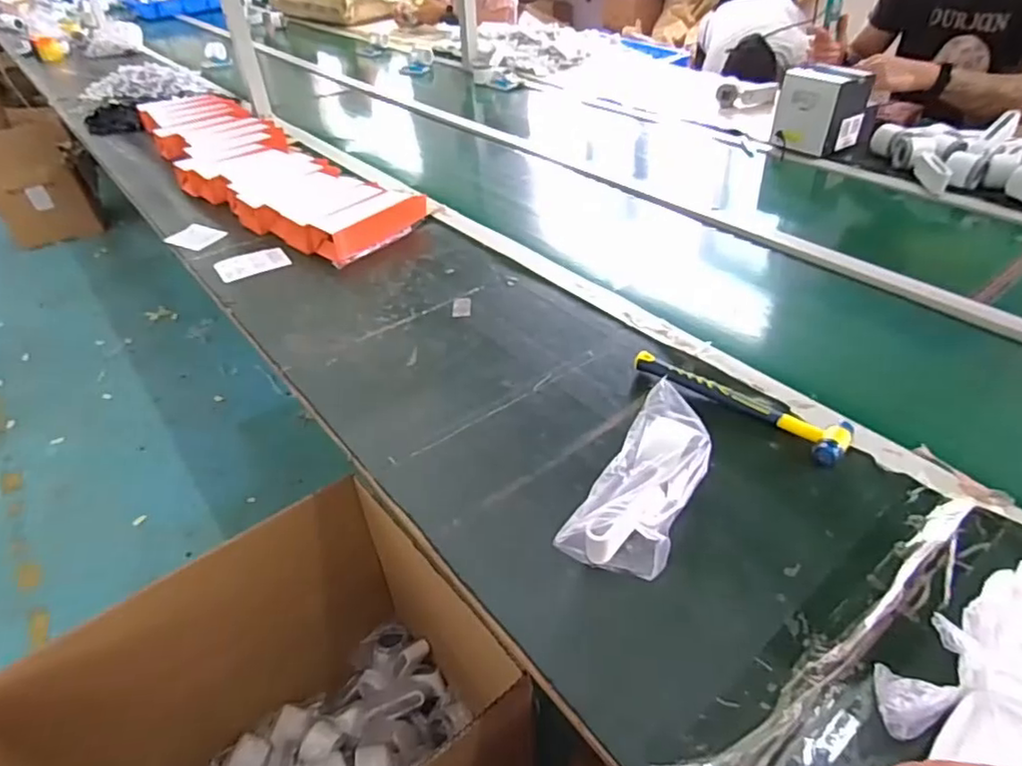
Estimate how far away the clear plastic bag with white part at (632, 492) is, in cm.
57.1
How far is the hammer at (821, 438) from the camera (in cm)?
69.2
